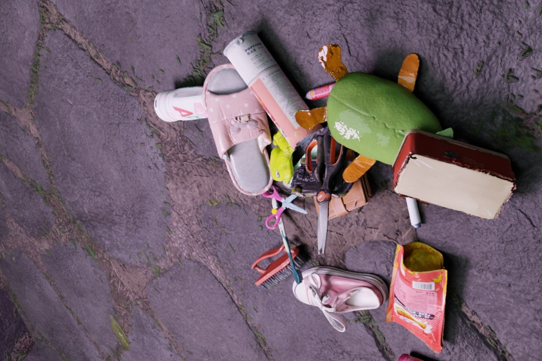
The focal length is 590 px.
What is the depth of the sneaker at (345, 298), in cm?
120.2
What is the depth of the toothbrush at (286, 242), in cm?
122.4
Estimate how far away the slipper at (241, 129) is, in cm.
114.5
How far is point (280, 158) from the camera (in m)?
1.123
